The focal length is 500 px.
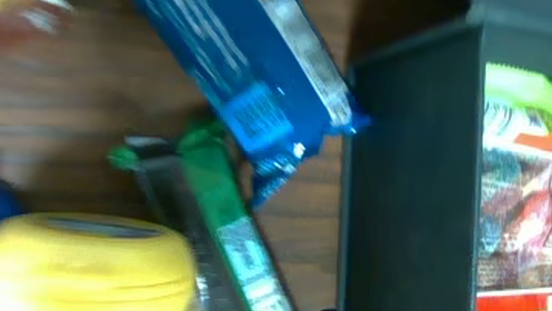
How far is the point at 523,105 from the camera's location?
0.197 m

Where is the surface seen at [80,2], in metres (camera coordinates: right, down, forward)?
(-0.065, -0.052, 0.179)

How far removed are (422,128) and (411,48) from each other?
28 millimetres

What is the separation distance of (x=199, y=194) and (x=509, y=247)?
0.136 m

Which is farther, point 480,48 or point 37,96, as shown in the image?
point 37,96

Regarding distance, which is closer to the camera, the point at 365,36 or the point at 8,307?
the point at 8,307

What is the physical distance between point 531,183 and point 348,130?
98mm

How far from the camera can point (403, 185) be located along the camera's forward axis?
172 mm

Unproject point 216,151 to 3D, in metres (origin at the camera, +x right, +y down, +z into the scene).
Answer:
(-0.020, -0.001, 0.177)

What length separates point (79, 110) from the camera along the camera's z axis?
180mm

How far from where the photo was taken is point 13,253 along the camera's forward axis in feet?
0.432

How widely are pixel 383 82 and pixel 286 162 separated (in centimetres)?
5.4

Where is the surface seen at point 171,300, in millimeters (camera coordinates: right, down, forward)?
(-28, 39, 139)

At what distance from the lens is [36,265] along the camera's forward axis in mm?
131

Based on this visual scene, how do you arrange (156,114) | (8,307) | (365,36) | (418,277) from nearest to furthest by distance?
(8,307) → (418,277) → (156,114) → (365,36)

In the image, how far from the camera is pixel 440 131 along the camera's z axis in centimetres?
15.3

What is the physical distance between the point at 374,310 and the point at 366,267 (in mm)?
17

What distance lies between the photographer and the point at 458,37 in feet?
0.473

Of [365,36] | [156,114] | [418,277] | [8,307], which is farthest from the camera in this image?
[365,36]

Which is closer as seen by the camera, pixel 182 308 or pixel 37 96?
pixel 182 308

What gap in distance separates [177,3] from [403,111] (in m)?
0.082

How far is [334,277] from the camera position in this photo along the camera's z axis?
21.1cm

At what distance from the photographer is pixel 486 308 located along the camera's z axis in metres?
0.193
